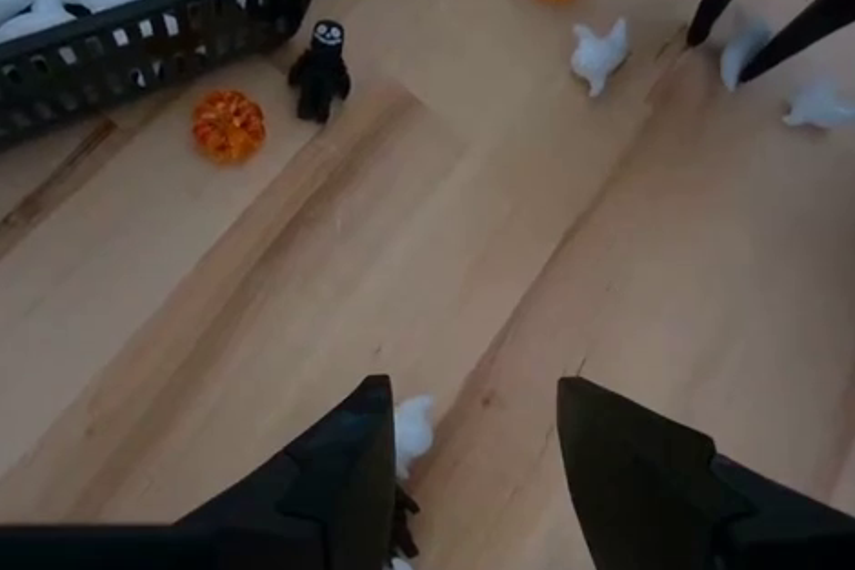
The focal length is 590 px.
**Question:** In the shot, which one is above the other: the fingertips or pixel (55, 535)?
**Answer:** The fingertips.

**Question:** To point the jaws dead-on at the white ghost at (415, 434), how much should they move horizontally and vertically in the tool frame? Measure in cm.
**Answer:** Left 1.6 centimetres, then down 4.3 centimetres.

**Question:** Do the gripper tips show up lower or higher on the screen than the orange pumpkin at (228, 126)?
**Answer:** Lower.

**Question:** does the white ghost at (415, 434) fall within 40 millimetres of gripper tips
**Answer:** No.

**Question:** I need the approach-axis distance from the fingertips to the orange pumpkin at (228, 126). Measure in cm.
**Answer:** 10.3 centimetres.

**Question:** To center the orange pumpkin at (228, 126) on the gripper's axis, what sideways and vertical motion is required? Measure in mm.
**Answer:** Left 78 millimetres, then up 45 millimetres.

